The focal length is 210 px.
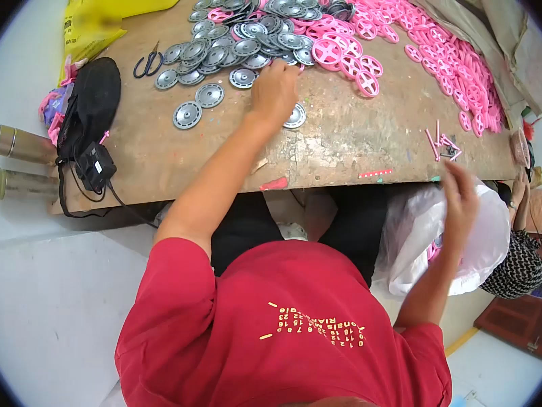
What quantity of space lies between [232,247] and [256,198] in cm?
14.0

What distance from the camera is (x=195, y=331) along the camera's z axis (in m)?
0.153

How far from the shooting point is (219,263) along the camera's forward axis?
1.523 ft

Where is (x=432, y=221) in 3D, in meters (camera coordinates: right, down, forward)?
(0.305, 0.032, 0.306)

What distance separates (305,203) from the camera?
108.7 centimetres

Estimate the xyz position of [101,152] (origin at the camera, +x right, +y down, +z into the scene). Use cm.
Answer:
(-35.0, -10.6, 31.5)

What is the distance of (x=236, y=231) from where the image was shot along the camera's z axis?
1.646 ft

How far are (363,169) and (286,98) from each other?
0.204m

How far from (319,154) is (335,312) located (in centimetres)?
26.6

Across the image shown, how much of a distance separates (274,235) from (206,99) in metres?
0.360

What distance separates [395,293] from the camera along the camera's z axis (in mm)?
335

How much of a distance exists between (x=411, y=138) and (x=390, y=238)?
258 millimetres

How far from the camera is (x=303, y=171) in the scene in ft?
1.190

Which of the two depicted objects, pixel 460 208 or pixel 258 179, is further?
pixel 258 179

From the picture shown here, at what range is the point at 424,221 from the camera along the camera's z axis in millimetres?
310

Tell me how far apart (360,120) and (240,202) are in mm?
345

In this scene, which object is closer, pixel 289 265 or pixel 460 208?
pixel 460 208

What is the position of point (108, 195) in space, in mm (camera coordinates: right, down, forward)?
(-336, -19, 334)

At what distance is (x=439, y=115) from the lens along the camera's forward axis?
0.397 meters

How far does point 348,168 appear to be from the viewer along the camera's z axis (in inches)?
14.56
